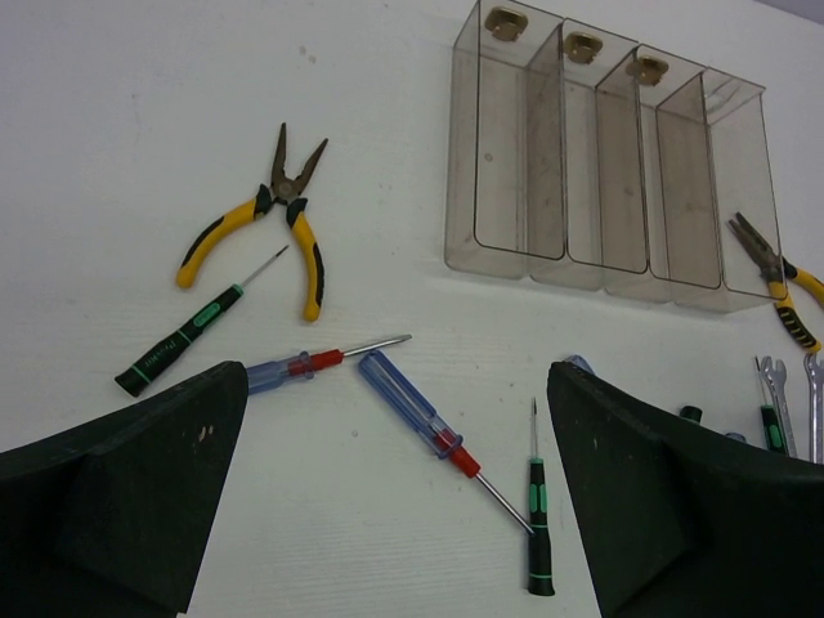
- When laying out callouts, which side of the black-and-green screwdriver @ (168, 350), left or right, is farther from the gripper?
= left
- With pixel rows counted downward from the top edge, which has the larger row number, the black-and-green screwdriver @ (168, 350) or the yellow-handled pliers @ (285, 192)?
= the black-and-green screwdriver
